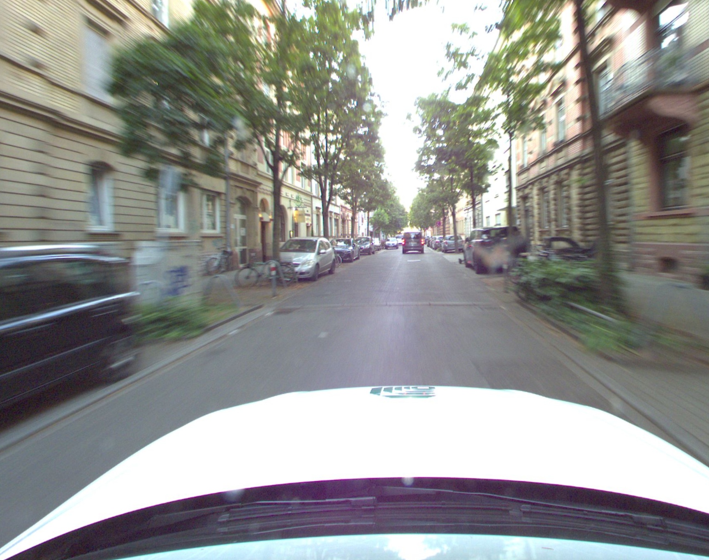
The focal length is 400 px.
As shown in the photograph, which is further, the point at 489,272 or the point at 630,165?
the point at 489,272

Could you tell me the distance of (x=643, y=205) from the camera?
10527mm

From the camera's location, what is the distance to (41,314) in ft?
13.7

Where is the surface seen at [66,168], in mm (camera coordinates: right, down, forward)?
(-6767, -2667, 10084)

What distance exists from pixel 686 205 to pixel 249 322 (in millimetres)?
10554

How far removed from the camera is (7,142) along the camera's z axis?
8.55 m

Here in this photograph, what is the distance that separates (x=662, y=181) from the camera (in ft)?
32.7

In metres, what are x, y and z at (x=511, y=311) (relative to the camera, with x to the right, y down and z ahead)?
(3.26, 0.64, 8.03)

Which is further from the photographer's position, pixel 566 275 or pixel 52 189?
pixel 52 189

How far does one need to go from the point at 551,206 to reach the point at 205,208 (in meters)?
15.6

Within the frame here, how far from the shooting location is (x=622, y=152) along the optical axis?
11.5 m

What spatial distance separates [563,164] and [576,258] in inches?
339

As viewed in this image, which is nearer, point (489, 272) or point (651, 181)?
point (651, 181)

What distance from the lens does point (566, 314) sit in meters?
6.26

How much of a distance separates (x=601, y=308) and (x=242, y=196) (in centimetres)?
1685

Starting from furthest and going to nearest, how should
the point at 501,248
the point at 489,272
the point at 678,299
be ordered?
the point at 489,272, the point at 501,248, the point at 678,299

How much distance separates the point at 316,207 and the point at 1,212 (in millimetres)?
26162

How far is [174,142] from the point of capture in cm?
731

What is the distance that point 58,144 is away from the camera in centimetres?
982

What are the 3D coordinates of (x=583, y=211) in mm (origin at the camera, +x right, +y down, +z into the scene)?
(8917, -2614, 14403)

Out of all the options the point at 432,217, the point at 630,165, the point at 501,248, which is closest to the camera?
the point at 630,165

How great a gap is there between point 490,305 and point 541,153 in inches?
521

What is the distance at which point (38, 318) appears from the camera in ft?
12.8
